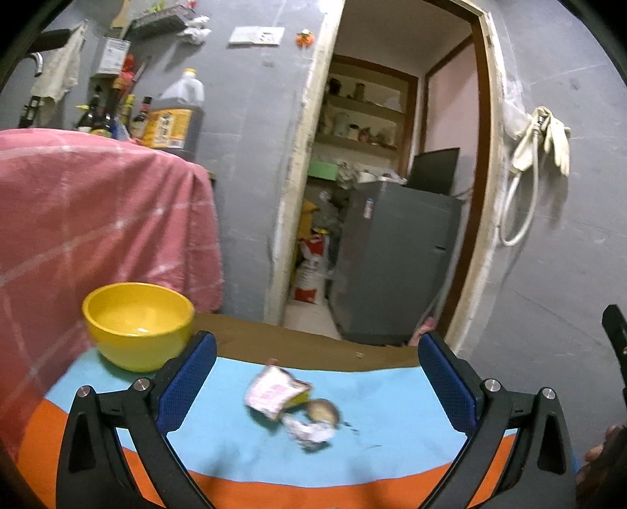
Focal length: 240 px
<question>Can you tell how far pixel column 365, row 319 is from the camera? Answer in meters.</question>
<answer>1.195 meters</answer>
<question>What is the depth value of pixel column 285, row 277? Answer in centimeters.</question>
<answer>72.8 centimeters</answer>
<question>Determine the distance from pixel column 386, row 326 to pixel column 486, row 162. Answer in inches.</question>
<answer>36.8 inches</answer>
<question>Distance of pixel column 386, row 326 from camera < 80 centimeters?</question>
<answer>nope</answer>
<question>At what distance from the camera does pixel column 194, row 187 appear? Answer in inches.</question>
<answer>17.4 inches</answer>
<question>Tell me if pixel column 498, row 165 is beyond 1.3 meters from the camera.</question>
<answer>nope</answer>
